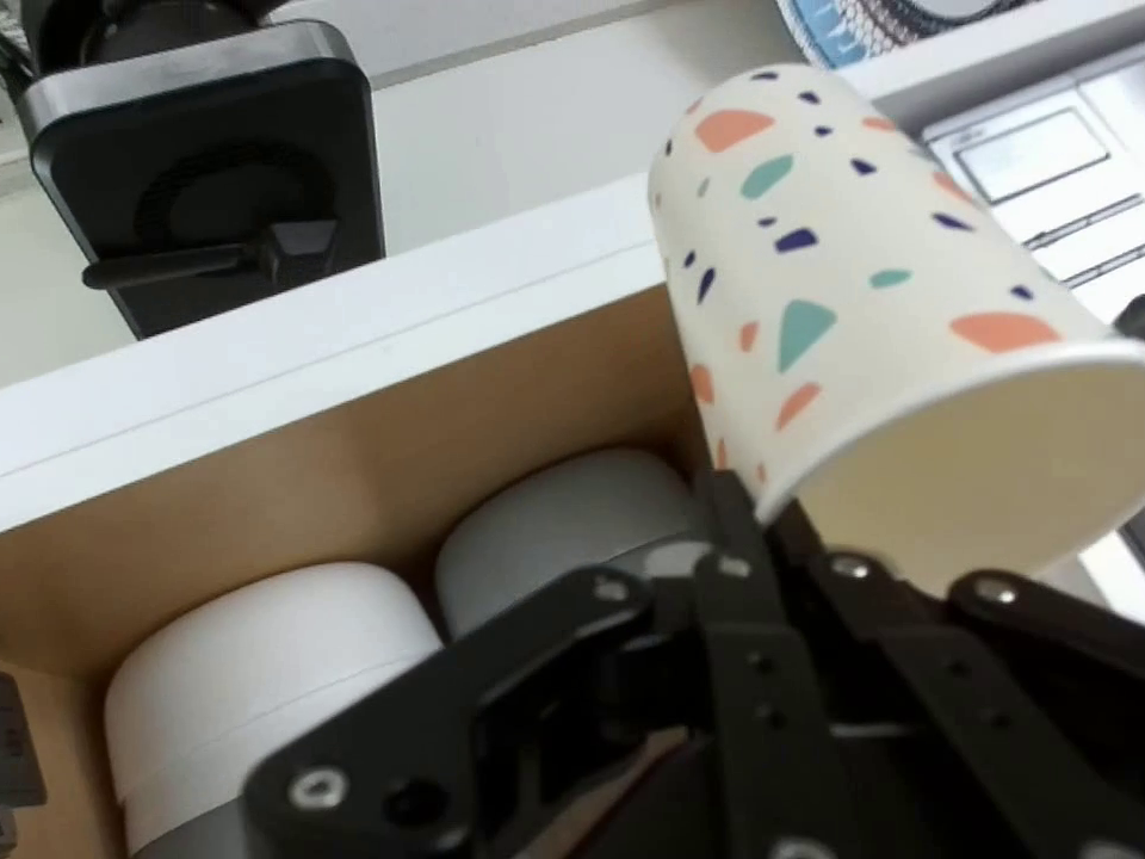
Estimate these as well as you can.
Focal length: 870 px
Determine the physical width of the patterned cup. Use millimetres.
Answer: 71 mm
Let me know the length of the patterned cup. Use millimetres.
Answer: 127 mm
